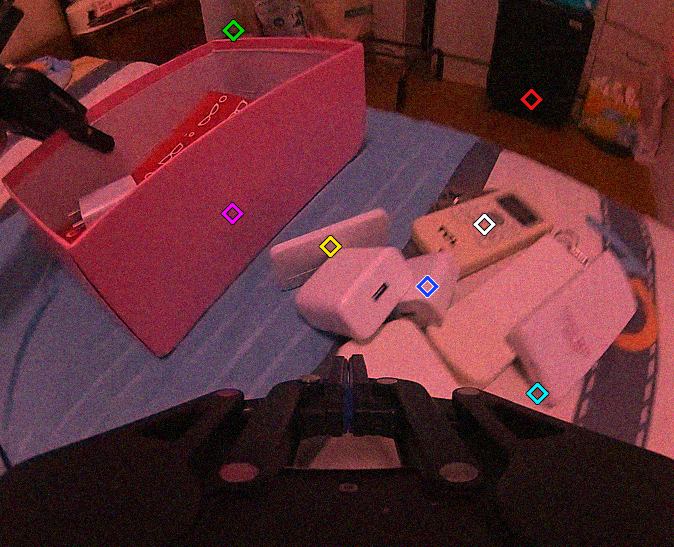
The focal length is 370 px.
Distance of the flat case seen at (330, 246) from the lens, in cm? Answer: ~23.5 centimetres
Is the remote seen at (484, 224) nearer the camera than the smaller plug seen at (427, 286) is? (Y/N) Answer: N
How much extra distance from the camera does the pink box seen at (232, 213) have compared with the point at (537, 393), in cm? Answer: ~4.7 centimetres
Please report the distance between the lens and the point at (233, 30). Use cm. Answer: ~149.3 centimetres
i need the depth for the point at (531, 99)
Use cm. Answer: ~116.4 centimetres
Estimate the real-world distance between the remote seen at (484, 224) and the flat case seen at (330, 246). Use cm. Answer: ~12.1 centimetres
